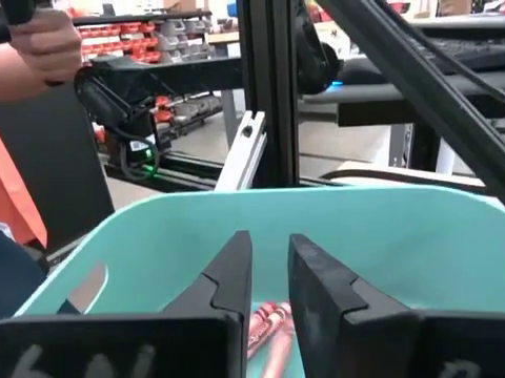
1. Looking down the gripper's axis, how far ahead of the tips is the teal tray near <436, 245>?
Roughly 7.0 cm ahead of the tips.
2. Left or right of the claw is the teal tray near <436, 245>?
Right for the teal tray near <436, 245>.
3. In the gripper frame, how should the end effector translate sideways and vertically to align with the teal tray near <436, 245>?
It's 10.1 cm right and 3.9 cm down.
